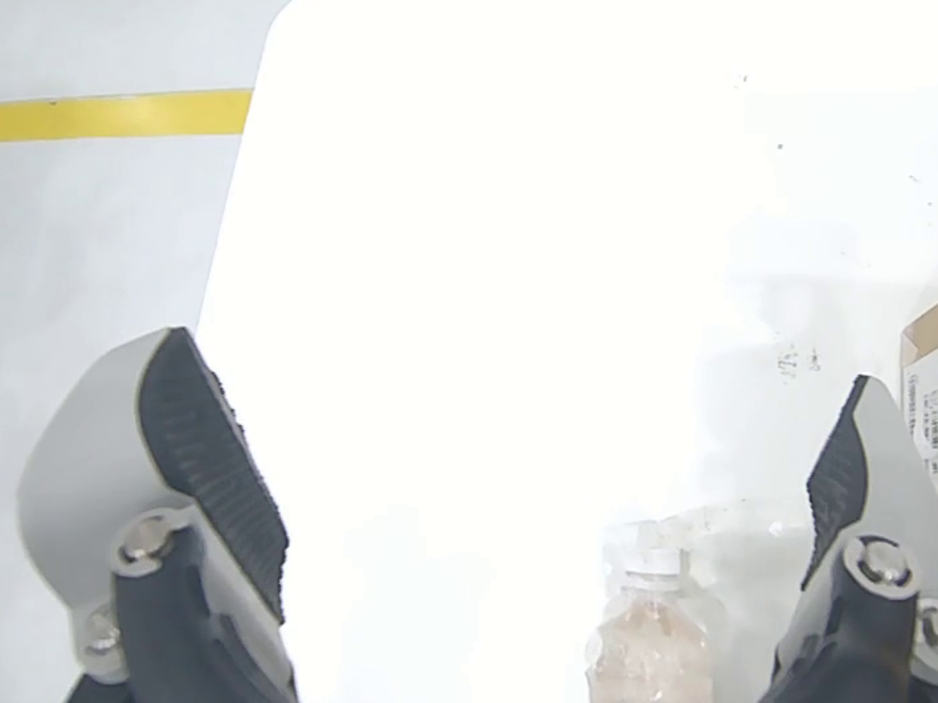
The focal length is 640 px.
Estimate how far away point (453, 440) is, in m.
0.399
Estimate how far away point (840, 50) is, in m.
0.424
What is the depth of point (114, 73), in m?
1.354
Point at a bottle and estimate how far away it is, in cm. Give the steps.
Location: (651, 667)
Endpoints: (592, 650), (712, 650)
Size in the image = 712 - 592 = 120 px
True size ≈ 6.2 cm
Depth = focal length × true size / size in the image = 640 × 6.2 / 120 = 33.1 cm
